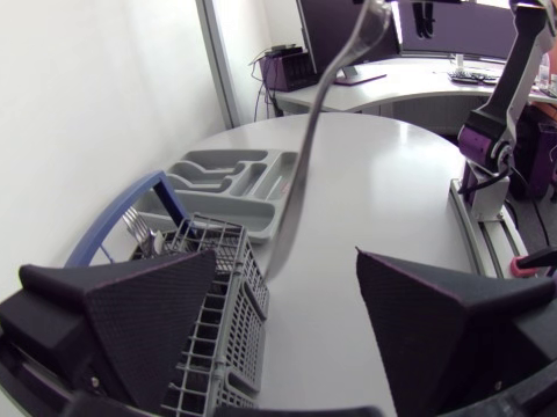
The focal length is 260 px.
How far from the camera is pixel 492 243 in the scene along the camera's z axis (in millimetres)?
266

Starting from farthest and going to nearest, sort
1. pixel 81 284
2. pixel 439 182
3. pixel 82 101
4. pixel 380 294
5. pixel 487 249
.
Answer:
pixel 82 101, pixel 439 182, pixel 487 249, pixel 380 294, pixel 81 284

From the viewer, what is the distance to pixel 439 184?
45.1 centimetres

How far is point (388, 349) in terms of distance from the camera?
71 mm

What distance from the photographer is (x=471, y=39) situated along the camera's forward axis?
1047 mm

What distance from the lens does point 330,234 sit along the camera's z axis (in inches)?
16.46

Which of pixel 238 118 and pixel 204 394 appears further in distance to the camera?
pixel 238 118

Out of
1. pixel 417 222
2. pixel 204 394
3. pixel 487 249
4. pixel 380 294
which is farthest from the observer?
pixel 417 222

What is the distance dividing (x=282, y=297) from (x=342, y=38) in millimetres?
1262

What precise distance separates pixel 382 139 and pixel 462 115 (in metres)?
1.797

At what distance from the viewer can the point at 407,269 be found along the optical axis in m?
0.067

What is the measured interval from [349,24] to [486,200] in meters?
1.220

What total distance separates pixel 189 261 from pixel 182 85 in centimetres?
114.1

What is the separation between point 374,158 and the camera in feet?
1.904

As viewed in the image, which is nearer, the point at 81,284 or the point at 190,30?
the point at 81,284

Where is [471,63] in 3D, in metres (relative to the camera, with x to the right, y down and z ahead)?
(1.511, -1.126, 1.413)

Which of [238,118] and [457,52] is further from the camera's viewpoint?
[457,52]

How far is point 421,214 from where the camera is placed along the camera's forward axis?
40.0 cm

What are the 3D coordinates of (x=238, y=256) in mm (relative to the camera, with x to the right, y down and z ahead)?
(-39, 47, 250)

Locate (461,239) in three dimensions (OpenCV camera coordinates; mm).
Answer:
(281, 53, 335)

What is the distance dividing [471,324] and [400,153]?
0.614 meters

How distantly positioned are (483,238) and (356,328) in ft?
0.692

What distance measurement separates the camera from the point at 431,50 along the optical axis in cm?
120.8
